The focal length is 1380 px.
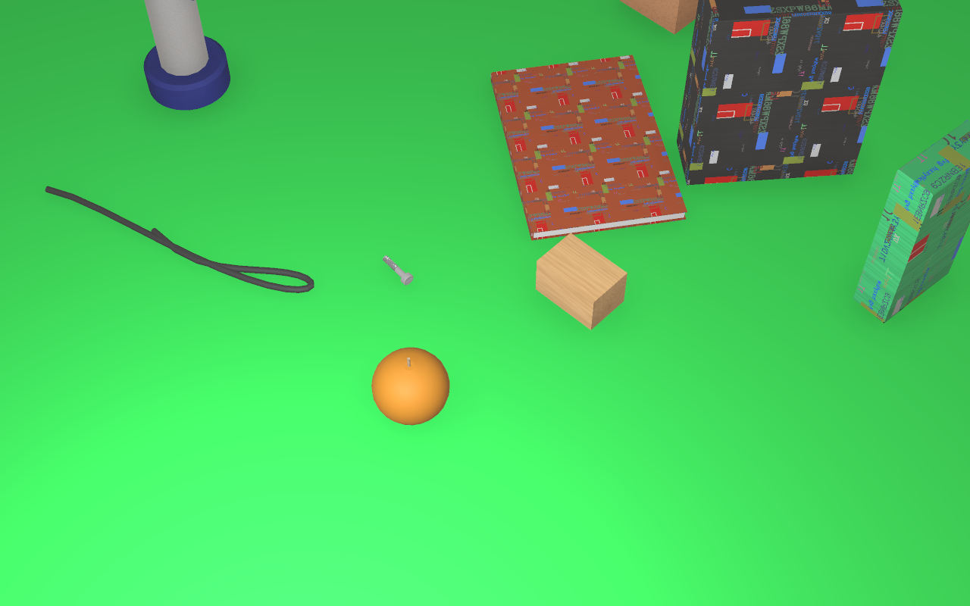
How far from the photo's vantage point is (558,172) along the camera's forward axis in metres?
1.345

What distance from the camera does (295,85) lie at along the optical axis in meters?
1.435

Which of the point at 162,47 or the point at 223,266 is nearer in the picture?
the point at 223,266

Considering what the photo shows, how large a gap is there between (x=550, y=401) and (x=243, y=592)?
306mm

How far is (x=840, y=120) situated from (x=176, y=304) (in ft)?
2.103

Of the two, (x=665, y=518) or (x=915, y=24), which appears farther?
(x=915, y=24)

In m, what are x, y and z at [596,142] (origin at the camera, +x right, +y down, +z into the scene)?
(0.110, -0.159, 1.369)

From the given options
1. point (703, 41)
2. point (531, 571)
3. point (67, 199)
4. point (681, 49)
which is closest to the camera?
point (531, 571)

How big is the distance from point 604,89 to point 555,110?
60 millimetres

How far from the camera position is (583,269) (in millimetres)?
1234

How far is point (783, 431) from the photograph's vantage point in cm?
117.9

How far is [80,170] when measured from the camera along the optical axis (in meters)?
1.364

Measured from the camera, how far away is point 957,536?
1118 mm

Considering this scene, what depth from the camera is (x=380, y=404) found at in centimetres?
115.4

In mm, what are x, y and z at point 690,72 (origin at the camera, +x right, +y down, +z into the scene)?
(193, -216, 1293)

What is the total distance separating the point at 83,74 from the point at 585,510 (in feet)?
2.365

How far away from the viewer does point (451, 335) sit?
1.241 meters
